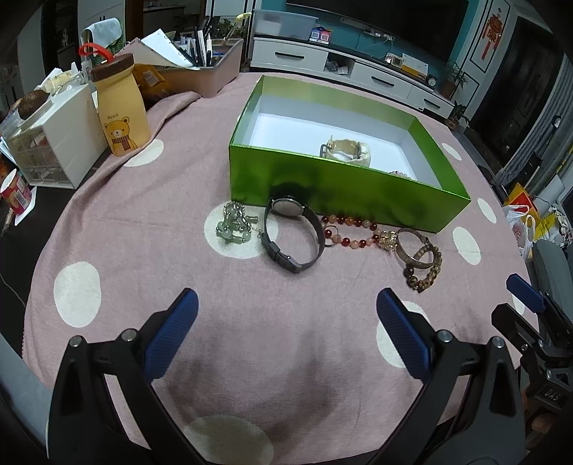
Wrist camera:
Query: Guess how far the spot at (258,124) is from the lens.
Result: Maybe 31.4 cm.
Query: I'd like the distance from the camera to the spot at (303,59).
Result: Maybe 139.0 cm.
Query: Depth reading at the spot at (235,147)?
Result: I'd say 16.7 cm.
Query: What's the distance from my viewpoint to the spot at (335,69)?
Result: It's roughly 149.4 cm from the lens.
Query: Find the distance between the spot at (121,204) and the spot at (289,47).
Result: Looks like 177.4 cm.
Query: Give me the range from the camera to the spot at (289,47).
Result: The camera is 129.7 cm from the spot at (289,47).
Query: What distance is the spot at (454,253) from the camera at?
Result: Close to 24.2 cm.
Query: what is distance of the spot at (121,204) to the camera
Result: It's about 19.9 cm away.
